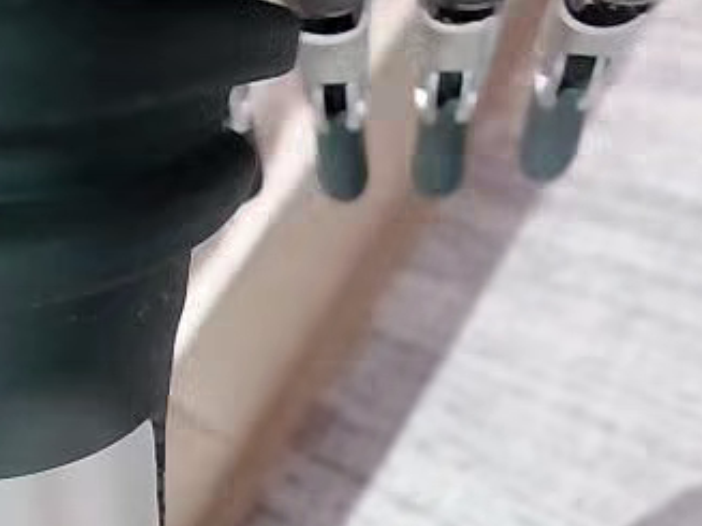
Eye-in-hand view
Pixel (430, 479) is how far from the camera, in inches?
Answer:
The depth is 23.5 in.
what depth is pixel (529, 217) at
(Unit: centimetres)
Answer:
I'd say 70.3 cm.
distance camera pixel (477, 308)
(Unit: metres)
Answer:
That's 0.668 m.
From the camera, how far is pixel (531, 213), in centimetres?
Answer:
I'd estimate 70.5 cm.
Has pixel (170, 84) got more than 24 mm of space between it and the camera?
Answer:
yes
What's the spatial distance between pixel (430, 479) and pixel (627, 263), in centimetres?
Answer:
Around 27.6 cm, point to point.
